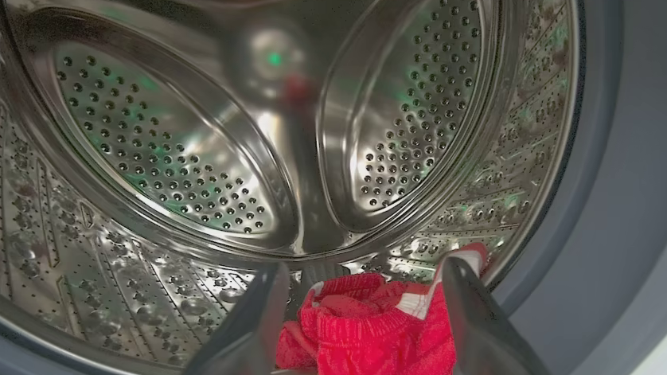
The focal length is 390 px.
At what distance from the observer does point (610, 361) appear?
125 millimetres

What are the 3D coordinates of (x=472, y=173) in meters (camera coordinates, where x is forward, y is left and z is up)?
(0.457, -0.167, 0.016)

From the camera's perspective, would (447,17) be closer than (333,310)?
No

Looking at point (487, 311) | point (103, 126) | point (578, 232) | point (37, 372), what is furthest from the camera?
point (103, 126)

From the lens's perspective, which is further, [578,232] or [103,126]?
[103,126]

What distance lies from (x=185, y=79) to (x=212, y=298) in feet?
0.784

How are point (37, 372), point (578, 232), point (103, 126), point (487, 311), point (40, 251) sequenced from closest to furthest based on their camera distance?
point (487, 311), point (578, 232), point (37, 372), point (40, 251), point (103, 126)

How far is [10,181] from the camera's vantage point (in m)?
0.375

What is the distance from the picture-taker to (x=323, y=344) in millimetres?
208

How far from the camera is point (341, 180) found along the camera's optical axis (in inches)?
18.78

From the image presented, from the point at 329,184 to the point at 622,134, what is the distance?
37.1 centimetres

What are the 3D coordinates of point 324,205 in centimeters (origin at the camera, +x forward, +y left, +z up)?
(49.5, 1.0, -2.4)

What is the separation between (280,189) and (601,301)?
394 mm

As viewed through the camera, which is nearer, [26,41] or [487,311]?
[487,311]

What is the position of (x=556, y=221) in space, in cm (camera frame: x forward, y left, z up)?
(16.2, -9.9, -1.5)

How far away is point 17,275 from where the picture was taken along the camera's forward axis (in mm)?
337

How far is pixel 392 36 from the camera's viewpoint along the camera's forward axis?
1.339 feet

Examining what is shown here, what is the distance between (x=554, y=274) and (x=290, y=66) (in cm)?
34.5

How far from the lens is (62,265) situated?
1.235 feet

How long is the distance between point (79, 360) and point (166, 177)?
296 mm

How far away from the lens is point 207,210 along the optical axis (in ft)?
1.668

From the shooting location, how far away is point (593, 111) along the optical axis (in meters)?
0.140

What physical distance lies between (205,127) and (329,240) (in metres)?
0.202
